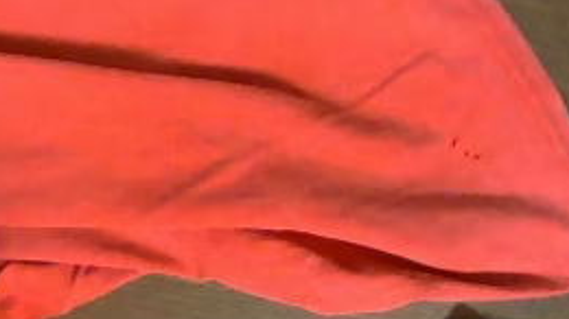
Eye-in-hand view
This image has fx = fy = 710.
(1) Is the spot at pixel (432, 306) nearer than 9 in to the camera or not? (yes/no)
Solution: No.
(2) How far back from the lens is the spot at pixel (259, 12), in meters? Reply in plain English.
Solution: In camera coordinates, the spot at pixel (259, 12) has a depth of 0.358 m.
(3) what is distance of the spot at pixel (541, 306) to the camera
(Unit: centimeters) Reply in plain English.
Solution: Relative to the camera, the spot at pixel (541, 306) sits at a depth of 36.4 cm.
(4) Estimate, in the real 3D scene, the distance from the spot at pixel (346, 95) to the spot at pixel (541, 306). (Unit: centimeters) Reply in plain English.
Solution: The actual distance between the spot at pixel (346, 95) and the spot at pixel (541, 306) is close to 14.3 cm.
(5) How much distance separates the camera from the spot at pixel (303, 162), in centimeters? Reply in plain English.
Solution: The spot at pixel (303, 162) is at a depth of 35.4 cm.
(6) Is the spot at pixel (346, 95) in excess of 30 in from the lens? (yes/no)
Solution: No.
